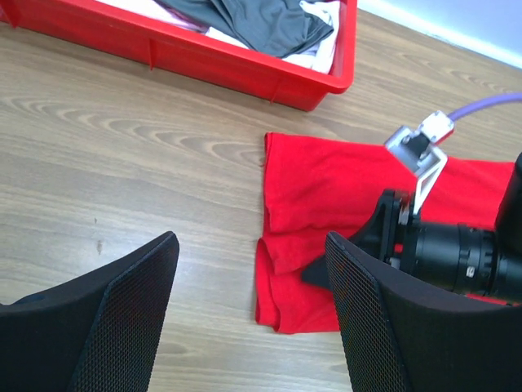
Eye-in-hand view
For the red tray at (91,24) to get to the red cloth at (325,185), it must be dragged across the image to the right.
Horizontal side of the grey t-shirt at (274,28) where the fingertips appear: left
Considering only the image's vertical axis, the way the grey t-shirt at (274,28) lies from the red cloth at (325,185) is up.
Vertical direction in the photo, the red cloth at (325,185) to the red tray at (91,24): up.
